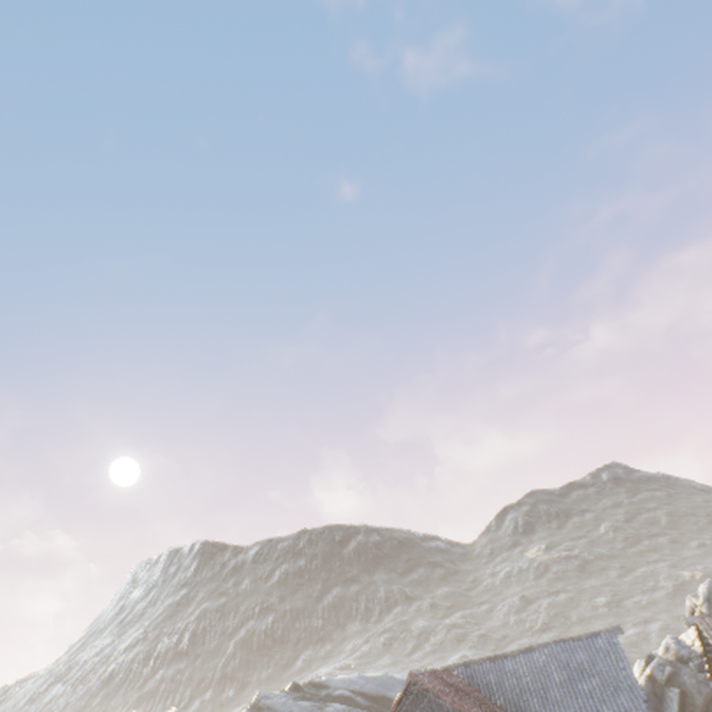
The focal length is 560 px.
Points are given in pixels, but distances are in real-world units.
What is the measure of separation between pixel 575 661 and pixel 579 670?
0.43 metres

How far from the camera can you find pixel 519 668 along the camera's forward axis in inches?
955

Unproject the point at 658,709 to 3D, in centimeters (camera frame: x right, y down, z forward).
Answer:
(1565, 1884, 2918)

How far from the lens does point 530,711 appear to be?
22.3 m

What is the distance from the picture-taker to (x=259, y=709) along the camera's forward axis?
35.2m

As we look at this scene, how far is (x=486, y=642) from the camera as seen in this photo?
76.4m

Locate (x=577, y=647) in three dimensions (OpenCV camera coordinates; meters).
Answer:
(9.53, 13.03, 24.30)

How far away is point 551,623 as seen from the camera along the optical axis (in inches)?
3082

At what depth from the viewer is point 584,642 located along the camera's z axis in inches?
963

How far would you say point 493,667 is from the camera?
24.7 m

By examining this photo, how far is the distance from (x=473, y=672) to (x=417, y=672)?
692 centimetres

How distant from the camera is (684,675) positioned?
29623mm

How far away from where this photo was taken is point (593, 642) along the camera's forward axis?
79.8 ft

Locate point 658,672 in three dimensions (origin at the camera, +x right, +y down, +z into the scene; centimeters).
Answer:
(1612, 1746, 3037)

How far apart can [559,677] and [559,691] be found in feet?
2.17

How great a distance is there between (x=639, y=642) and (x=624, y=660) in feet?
170
